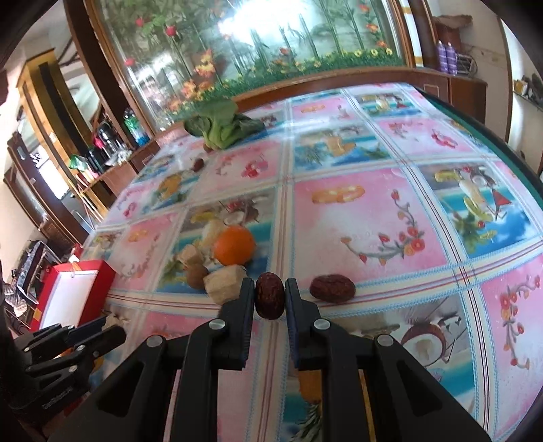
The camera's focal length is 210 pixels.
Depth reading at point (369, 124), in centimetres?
The camera is 28.3 cm from point (369, 124).
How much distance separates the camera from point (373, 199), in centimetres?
I'd estimate 17.8 cm.
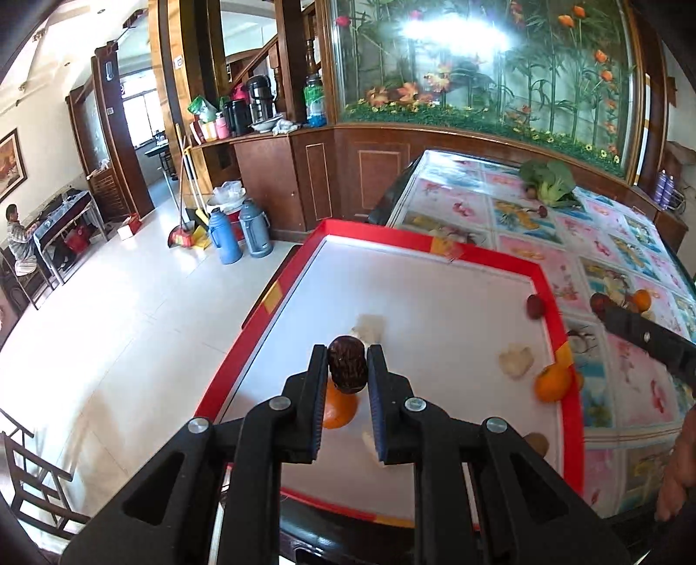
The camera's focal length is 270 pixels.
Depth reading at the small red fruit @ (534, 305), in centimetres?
The camera is 22.0 cm from the small red fruit @ (534, 305).
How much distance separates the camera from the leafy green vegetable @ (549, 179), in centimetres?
I'd estimate 38.6 cm.
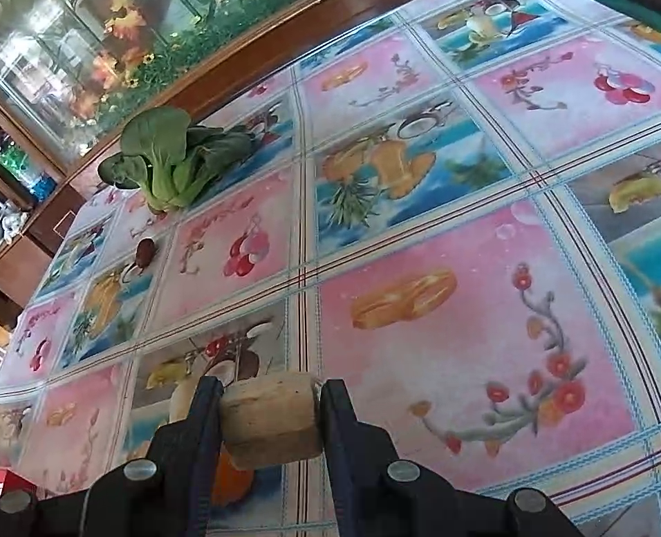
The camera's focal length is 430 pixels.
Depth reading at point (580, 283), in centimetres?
The camera is 15.9 cm from point (580, 283).
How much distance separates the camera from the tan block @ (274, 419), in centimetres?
I'd estimate 10.9 cm.
